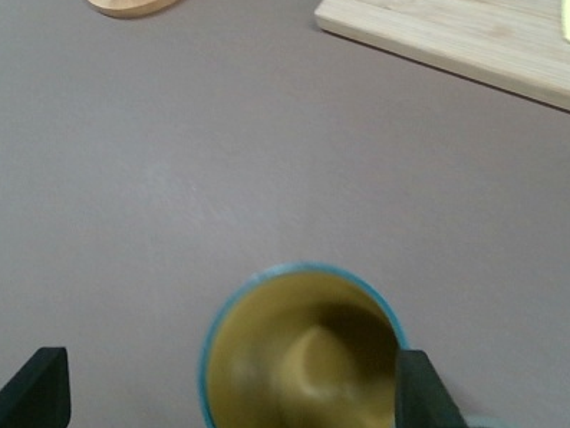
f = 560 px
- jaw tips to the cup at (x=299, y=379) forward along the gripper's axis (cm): 10.7
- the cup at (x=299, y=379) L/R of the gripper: right
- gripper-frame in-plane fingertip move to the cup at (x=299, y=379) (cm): right by 2.6 / down by 5.1
